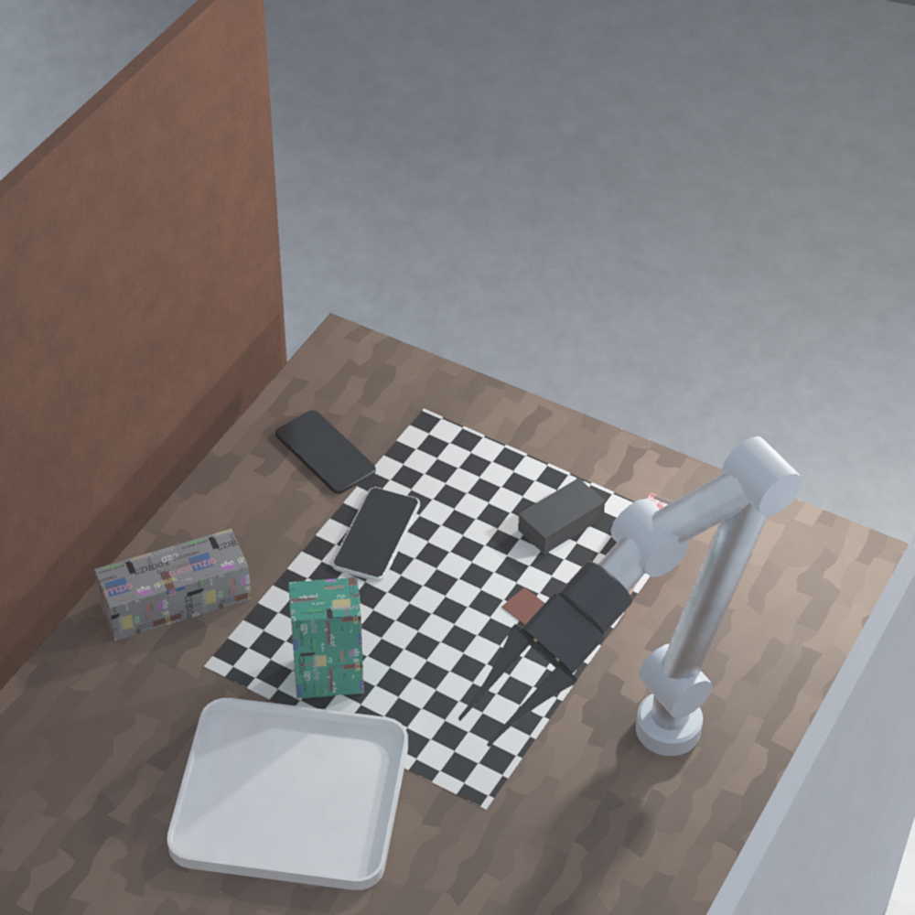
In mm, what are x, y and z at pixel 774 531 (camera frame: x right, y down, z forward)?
(440, 102, 3000)

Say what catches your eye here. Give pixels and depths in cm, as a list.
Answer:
- tray (289,794): 268.8 cm
- box (327,637): 270.6 cm

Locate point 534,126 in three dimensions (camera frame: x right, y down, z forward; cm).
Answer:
(17.7, -75.8, 495.2)

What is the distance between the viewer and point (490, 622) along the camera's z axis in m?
2.882

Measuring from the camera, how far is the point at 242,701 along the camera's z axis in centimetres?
276.4

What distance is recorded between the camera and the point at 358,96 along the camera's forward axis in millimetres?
5020

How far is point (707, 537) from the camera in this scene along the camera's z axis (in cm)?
299.0

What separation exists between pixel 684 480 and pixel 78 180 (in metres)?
0.956

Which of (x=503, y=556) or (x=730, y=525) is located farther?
(x=503, y=556)

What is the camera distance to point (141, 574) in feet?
9.324

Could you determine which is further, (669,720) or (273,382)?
(273,382)

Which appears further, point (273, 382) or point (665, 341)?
point (665, 341)

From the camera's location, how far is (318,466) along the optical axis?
3.060 metres

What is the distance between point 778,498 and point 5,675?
3.785 feet

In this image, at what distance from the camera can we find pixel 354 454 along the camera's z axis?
3076mm

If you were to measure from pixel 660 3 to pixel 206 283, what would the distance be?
8.214ft

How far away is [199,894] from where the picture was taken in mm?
2595

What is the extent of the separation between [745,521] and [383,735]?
570mm
